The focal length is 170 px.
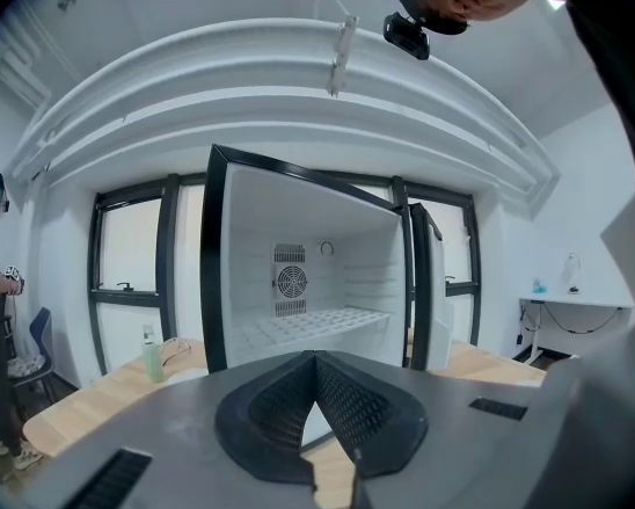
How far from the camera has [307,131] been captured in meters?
0.903

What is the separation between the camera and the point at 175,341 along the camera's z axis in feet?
1.931

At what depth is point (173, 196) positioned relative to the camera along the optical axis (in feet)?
3.194

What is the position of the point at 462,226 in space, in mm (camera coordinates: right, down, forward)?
(1364, -279, 1386)

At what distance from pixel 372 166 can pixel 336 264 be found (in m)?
0.934

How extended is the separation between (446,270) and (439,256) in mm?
978

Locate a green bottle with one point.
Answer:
(151, 355)

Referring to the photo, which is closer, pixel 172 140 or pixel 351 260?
pixel 351 260

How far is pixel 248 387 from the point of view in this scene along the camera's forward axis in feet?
0.199

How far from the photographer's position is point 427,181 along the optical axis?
1265 millimetres

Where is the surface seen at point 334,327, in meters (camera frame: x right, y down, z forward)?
(0.033, 0.141, 0.321)

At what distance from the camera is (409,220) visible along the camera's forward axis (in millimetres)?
392

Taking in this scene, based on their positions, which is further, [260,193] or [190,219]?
[190,219]

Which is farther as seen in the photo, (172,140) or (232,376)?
(172,140)

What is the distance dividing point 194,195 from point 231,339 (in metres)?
1.296

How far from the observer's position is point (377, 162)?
1089 mm

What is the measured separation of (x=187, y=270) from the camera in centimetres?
99.9

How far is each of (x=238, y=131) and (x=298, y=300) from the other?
100.3cm
